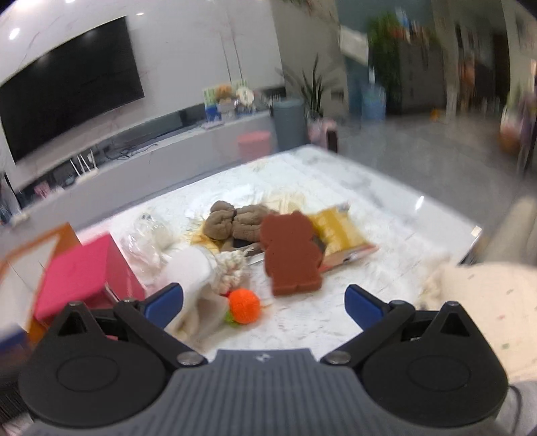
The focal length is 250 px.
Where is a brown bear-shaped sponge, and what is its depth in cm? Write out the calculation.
Pixel: (293, 258)
Endpoints: (265, 256), (318, 248)
Apparent size = √((318 - 265)² + (256 - 248)²) = 54 px
True size ≈ 6.9 cm
Distance = focal length × true size / apparent size = 250 × 6.9 / 54 = 31.9 cm
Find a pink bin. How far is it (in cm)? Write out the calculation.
Pixel: (254, 144)
Endpoints: (239, 149), (271, 141)
Apparent size = √((271 - 239)² + (149 - 141)²) = 33 px
True size ≈ 20.9 cm
Distance = focal length × true size / apparent size = 250 × 20.9 / 33 = 158.3 cm
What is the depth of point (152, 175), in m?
1.618
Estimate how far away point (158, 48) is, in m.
1.374
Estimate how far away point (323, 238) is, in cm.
34.0
